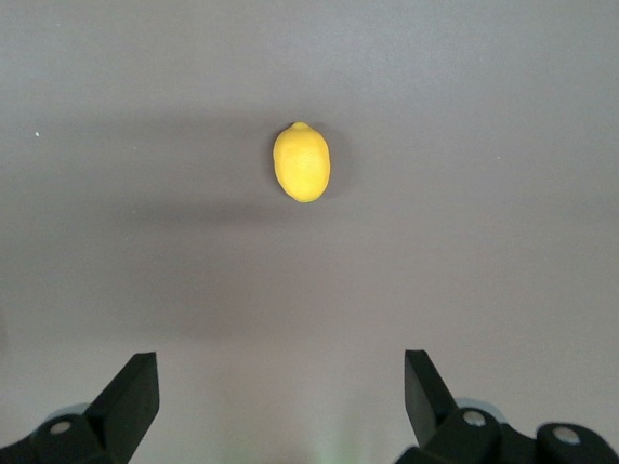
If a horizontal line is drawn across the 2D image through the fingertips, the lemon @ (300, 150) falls above it.
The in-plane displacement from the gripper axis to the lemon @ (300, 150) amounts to 0.4 cm right and 8.5 cm up.
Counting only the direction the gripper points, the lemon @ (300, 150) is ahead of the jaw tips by 30.0 cm.
